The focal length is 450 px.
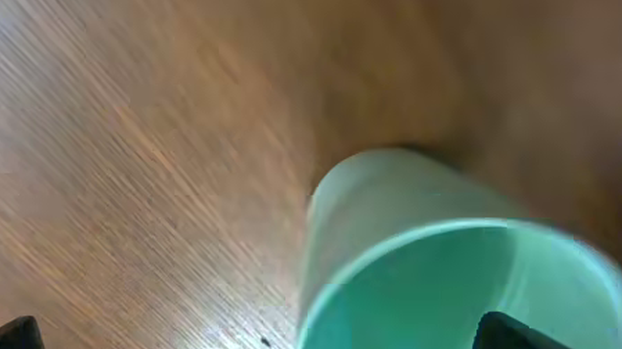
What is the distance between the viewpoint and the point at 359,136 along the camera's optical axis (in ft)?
0.58

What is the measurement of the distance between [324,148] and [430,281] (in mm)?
66

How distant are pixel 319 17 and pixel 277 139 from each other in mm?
47

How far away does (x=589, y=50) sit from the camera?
0.569 feet

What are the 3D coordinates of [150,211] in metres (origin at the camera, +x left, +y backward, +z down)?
(0.067, -0.180, 0.015)

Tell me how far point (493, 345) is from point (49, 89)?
0.543ft

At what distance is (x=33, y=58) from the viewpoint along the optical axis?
15.7 cm

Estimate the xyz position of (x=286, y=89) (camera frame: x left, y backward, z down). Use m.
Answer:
(0.010, -0.169, -0.032)

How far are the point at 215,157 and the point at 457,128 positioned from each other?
3.71 inches

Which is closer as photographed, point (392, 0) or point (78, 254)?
point (392, 0)

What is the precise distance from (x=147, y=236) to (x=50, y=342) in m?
0.08

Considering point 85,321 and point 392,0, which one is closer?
point 392,0

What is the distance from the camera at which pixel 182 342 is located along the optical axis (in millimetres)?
203

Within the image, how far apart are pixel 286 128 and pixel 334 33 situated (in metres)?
0.04

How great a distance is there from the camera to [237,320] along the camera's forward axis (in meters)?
0.20

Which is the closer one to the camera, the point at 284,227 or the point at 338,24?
the point at 338,24

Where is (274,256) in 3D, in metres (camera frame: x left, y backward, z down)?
(0.016, -0.191, 0.035)

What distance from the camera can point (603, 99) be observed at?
180mm

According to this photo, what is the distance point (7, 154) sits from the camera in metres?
0.17

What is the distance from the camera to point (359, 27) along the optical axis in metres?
0.16

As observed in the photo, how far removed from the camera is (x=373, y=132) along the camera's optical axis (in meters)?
0.18
